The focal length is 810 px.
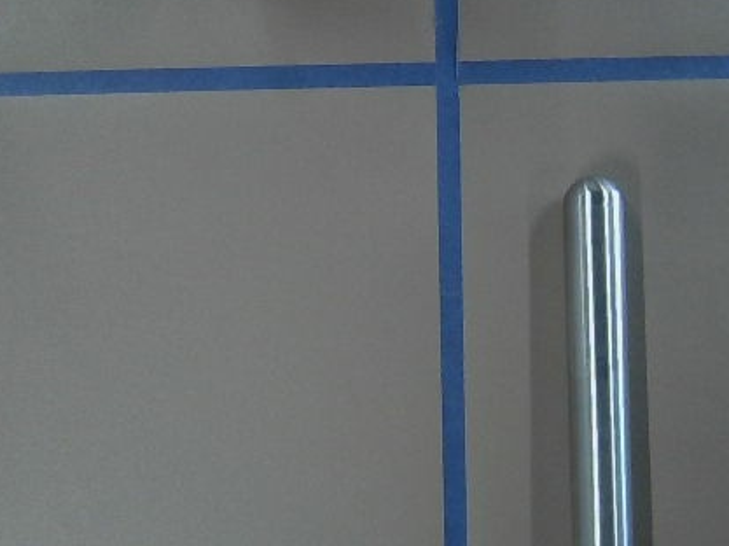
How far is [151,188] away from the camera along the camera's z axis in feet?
1.16

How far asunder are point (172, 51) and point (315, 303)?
0.402ft

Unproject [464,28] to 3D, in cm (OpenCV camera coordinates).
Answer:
(4.2, -10.3, 35.0)

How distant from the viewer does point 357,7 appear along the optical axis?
0.35m

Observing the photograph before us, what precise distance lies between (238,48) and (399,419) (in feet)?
0.56

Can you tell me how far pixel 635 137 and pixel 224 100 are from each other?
175 mm

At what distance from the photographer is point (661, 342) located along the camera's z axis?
0.34m

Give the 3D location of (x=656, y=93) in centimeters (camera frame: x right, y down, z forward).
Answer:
(12.3, -7.6, 34.7)

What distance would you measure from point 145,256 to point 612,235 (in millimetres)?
196

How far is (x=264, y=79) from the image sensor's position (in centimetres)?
35.2

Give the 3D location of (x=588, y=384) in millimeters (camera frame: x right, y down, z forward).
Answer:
(91, 45, 328)

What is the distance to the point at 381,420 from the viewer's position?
1.142 ft

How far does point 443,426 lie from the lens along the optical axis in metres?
0.35

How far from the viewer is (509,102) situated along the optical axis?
0.35m

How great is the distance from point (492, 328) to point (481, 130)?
0.08 m

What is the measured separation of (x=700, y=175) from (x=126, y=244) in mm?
246

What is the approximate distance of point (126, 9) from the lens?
35.4 cm

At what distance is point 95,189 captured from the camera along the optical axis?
0.35 meters
